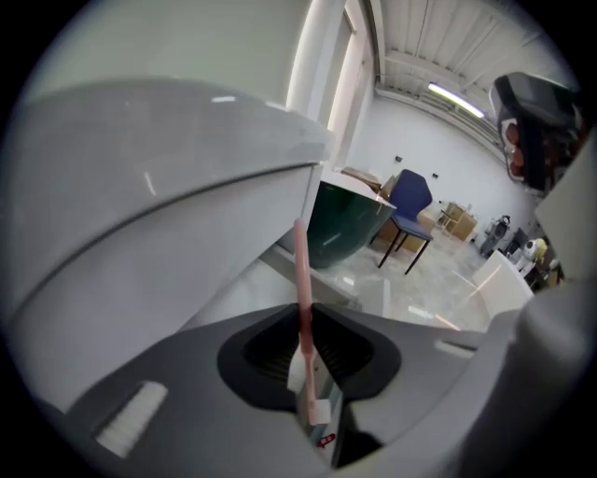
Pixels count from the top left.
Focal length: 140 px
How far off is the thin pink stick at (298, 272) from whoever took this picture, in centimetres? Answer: It's 10.4 cm away.
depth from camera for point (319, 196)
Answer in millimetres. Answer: About 399 mm from the camera.
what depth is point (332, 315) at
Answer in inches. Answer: 3.3 in or so.
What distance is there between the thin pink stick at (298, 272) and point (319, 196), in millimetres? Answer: They're about 335 mm apart.
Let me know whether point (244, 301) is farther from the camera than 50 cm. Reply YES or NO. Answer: NO.
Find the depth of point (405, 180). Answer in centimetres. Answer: Estimated at 101.6 cm.
